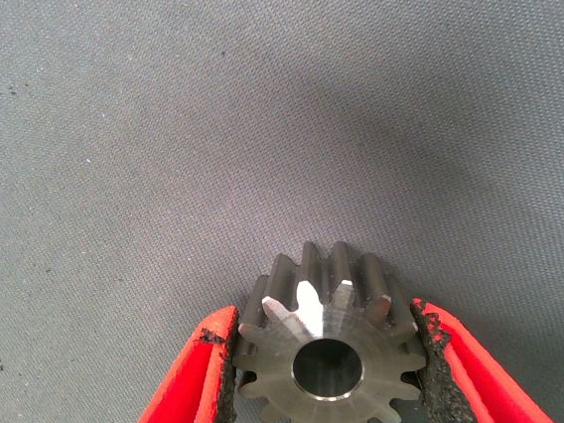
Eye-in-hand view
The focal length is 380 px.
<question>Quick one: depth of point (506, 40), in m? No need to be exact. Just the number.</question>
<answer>0.08</answer>
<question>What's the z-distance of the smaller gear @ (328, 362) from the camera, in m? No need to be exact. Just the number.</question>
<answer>0.09</answer>
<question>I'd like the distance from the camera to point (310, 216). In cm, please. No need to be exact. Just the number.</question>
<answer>10</answer>
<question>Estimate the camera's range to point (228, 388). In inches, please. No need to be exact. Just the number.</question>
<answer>3</answer>
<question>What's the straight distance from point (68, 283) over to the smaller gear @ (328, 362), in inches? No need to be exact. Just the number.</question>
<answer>3</answer>
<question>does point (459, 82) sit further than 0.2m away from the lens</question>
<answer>No.</answer>
